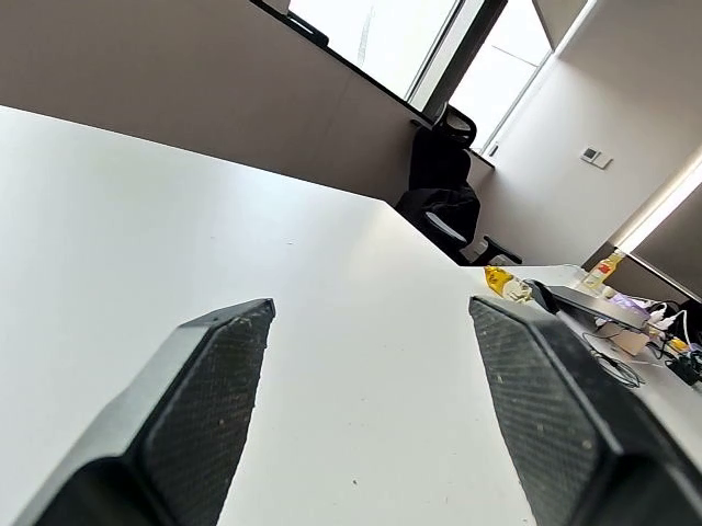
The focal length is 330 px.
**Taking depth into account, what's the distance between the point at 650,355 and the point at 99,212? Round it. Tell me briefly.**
Roughly 51 inches.

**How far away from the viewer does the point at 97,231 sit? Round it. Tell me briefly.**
Around 9 inches.

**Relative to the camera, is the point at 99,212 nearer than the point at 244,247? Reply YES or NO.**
YES

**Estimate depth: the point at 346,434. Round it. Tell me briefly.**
About 8 inches.

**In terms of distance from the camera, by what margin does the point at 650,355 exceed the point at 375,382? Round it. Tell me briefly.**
It's 28 inches farther away.

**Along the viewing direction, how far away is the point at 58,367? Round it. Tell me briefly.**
Estimated at 6 inches.

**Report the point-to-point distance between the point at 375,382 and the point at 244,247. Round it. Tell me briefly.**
Straight line: 7 inches.

